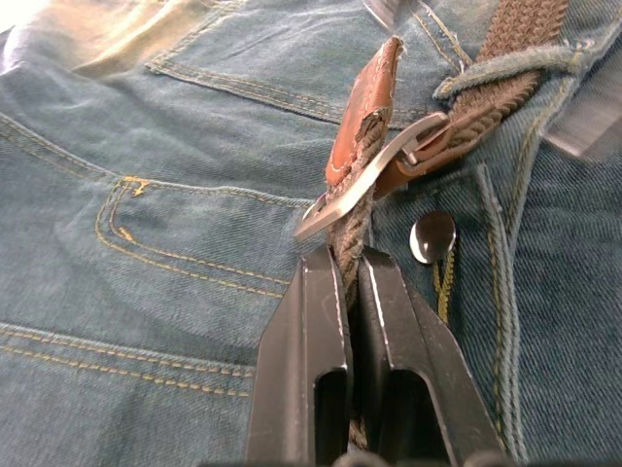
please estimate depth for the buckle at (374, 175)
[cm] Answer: Estimated at 8.6 cm.
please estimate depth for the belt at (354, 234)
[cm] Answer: Estimated at 8.2 cm.
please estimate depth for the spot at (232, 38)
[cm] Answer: Estimated at 25.4 cm.
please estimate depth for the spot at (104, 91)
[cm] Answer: Estimated at 23.3 cm.
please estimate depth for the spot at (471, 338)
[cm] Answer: Estimated at 9.9 cm.
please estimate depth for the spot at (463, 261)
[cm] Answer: Estimated at 10.8 cm.
